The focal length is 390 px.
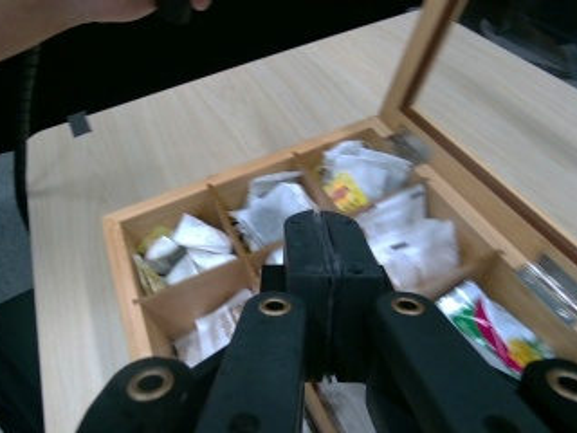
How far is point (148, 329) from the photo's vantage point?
0.226 meters

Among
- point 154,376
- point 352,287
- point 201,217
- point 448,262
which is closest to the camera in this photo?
point 154,376

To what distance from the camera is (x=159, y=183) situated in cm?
39.7

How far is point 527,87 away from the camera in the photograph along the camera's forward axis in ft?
1.514

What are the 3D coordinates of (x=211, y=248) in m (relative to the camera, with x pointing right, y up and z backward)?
(-0.052, -0.021, -0.265)

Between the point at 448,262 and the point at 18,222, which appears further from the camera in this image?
the point at 18,222

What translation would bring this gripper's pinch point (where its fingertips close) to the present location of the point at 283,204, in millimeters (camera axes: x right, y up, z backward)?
(-10, 17, -165)

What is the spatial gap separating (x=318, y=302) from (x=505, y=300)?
20.5 centimetres

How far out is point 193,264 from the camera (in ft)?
0.879

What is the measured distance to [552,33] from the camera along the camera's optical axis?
1.519 meters

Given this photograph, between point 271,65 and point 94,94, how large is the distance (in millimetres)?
654

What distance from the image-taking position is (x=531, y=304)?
0.225m

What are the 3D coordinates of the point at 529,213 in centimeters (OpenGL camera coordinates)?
(14.3, 0.2, -23.4)

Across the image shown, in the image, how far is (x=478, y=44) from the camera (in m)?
0.526

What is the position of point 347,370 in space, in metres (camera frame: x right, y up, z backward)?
(0.012, -0.032, -0.081)

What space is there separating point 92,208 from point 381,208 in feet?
0.919

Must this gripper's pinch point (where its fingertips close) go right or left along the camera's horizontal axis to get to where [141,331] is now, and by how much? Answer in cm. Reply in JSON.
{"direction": "left", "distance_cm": 9.0}

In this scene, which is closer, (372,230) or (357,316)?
(357,316)

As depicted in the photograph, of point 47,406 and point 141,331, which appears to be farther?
point 47,406

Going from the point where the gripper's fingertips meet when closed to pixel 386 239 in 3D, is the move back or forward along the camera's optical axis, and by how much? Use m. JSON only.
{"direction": "forward", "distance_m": 0.151}

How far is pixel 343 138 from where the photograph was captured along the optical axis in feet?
1.023

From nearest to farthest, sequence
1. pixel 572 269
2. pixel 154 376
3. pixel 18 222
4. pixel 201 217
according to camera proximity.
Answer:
pixel 154 376, pixel 572 269, pixel 201 217, pixel 18 222

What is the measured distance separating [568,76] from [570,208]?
1.549 metres

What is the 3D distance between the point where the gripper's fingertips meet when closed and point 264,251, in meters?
0.140

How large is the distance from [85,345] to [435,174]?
0.949 feet

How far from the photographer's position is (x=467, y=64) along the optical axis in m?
0.498

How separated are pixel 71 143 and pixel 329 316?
1.507 ft
